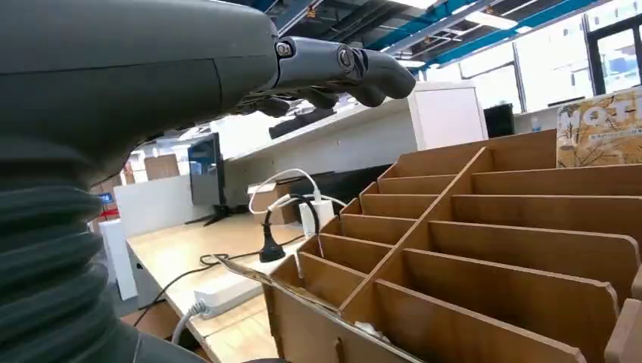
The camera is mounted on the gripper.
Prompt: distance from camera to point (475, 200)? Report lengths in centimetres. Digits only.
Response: 19.0

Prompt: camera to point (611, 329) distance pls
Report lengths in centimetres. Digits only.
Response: 10.4

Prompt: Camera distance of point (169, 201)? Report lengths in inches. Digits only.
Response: 56.8

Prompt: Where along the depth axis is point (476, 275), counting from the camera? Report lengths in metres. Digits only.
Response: 0.144

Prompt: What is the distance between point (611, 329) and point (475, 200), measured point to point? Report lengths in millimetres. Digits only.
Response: 94

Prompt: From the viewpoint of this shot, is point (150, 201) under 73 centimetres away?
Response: No

